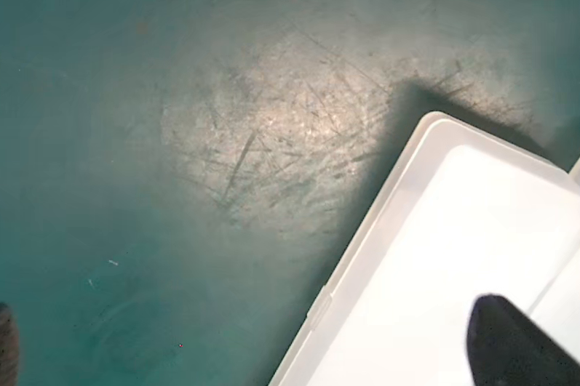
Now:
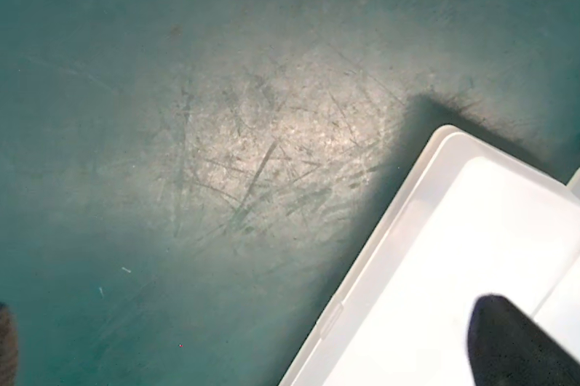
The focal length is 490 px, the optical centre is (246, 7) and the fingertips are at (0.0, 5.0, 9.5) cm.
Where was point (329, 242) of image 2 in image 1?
[316, 234]
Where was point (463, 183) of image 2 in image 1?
[447, 171]
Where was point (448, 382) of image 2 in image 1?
[445, 375]
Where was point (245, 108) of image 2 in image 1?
[220, 100]
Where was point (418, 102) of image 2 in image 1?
[402, 88]
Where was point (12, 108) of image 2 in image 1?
out of view
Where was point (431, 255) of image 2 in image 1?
[419, 246]
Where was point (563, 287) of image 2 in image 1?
[563, 280]
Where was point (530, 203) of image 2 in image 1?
[523, 191]
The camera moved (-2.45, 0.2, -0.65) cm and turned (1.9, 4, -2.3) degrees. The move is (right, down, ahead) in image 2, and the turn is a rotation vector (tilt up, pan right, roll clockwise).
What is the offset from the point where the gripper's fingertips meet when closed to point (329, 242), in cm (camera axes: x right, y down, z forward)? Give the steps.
In image 1: (316, 234)
Lens distortion: small
Without the rotation = (316, 234) rotated by (-1.9, -4, 2.3) degrees = (273, 254)
Shift in x = 273 - 329 = -56 px
Pixels from centre = 273 - 246 = 27 px
Depth = (focal length · move right - pixels from centre · move ahead) / shift = (490 · (-2.45) - 27 · (-0.65)) / (-56) = (-1200.5 - (-17.55)) / (-56) = -1182.95 / (-56) = 21.1 cm
Right of the camera ≈ 3.6 cm
Down from the camera ≈ 9.5 cm
Offset = (right, down, depth) - fingertips = (3.6, 9.5, 21.1) - (0.0, 5.0, 9.5) = (3.6, 4.5, 11.6) cm
Would the fingertips close on that exact spot? no
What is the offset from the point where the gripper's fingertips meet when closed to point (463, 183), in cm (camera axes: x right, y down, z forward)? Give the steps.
In image 1: (447, 171)
Lens distortion: small
Without the rotation = (447, 171) rotated by (-1.9, -4, 2.3) degrees = (403, 192)
Shift in x = 403 - 463 = -60 px
Pixels from centre = 403 - 246 = 157 px
Depth = (focal length · move right - pixels from centre · move ahead) / shift = (490 · (-2.45) - 157 · (-0.65)) / (-60) = (-1200.5 - (-102.05)) / (-60) = -1098.45 / (-60) = 18.3 cm
Right of the camera ≈ 8.1 cm
Down from the camera ≈ 6.2 cm
Offset = (right, down, depth) - fingertips = (8.1, 6.2, 18.3) - (0.0, 5.0, 9.5) = (8.1, 1.2, 8.8) cm
Would the fingertips close on that exact spot? no
